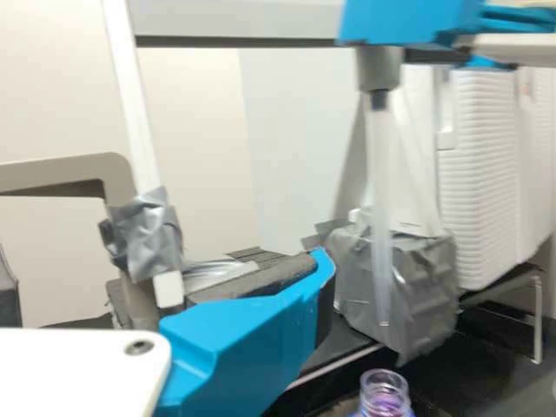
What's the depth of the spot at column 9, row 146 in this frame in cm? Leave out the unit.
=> 83
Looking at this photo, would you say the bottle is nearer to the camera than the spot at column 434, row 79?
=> yep
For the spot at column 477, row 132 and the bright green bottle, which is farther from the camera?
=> not in the image
